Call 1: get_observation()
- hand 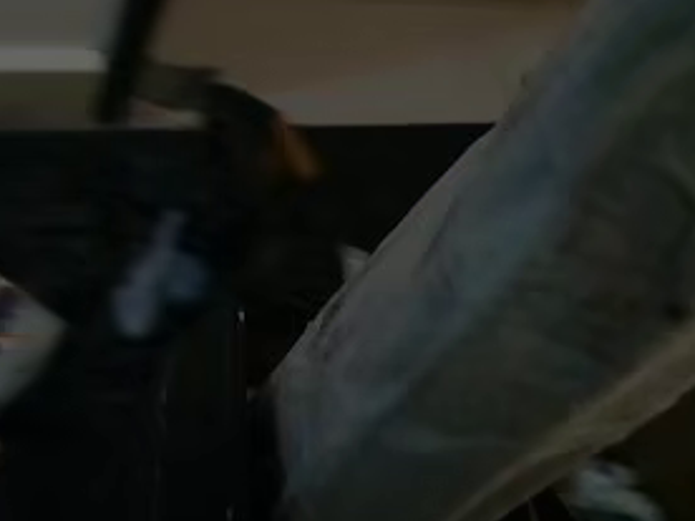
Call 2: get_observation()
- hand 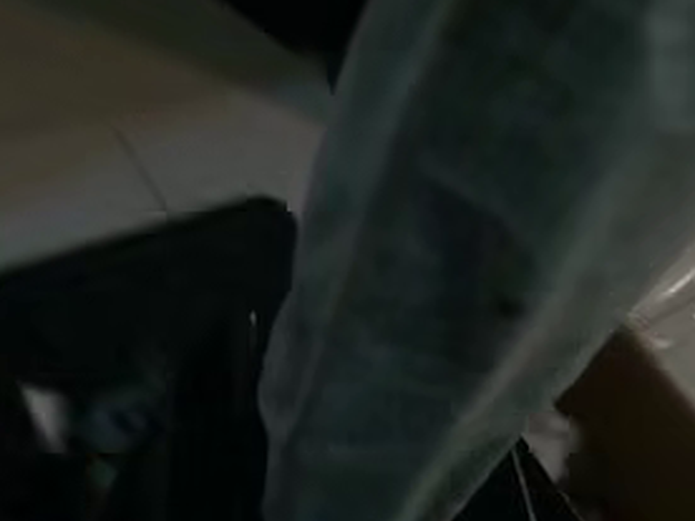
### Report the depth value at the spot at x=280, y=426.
Roughly 0.068m from the viewpoint.

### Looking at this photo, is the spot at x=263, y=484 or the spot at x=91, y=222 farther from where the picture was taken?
Looks like the spot at x=91, y=222.

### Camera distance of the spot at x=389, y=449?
Maybe 0.064m.

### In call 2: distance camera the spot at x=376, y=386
The camera is 0.062m from the spot at x=376, y=386.

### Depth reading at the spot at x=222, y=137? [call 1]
The camera is 0.592m from the spot at x=222, y=137.

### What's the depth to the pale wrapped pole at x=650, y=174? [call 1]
The camera is 0.060m from the pale wrapped pole at x=650, y=174.

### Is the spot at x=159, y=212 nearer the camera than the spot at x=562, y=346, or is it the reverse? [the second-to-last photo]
That would be the spot at x=562, y=346.

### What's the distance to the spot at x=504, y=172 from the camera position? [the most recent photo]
Close to 0.060m.

